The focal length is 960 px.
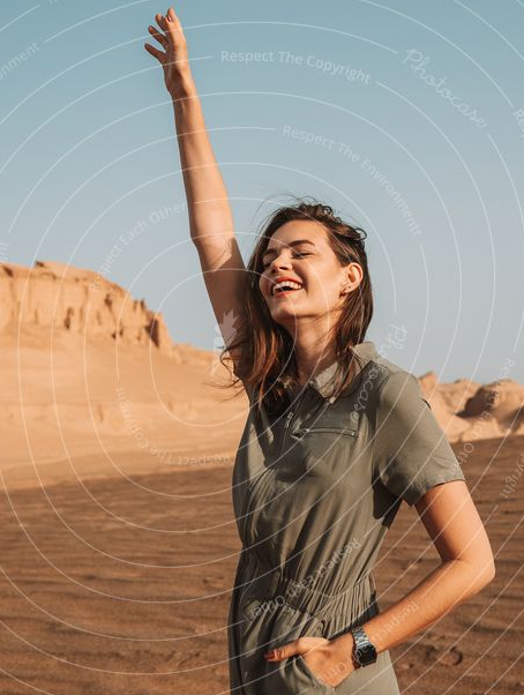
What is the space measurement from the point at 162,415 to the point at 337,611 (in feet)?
160

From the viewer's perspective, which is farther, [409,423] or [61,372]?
[61,372]

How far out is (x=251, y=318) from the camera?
100 inches

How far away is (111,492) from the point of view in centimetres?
1482

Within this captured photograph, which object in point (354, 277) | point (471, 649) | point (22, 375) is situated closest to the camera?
point (354, 277)

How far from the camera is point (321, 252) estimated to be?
2365mm

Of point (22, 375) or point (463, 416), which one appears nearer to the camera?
point (463, 416)

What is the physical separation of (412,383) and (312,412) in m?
0.26

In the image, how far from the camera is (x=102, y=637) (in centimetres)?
650

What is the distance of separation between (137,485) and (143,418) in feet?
112

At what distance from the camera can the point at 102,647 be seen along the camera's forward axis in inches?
248

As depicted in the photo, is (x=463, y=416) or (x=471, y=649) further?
(x=463, y=416)

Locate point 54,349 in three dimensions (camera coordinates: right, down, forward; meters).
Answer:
(-17.11, 0.14, 78.45)

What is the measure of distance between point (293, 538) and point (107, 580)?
6362 millimetres

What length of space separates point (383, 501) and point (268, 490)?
262 millimetres

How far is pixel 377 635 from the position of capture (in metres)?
2.01

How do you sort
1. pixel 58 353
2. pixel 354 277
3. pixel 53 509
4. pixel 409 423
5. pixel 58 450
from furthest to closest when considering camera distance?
pixel 58 353 → pixel 58 450 → pixel 53 509 → pixel 354 277 → pixel 409 423

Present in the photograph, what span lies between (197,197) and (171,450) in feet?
104

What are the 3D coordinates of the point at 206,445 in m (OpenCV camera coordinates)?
(-2.17, 3.78, 36.94)

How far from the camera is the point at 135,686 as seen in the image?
18.0ft

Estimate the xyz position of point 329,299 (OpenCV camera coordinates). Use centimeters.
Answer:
(16, -12, 235)

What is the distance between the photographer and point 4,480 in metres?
19.8

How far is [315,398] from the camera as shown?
7.45 ft
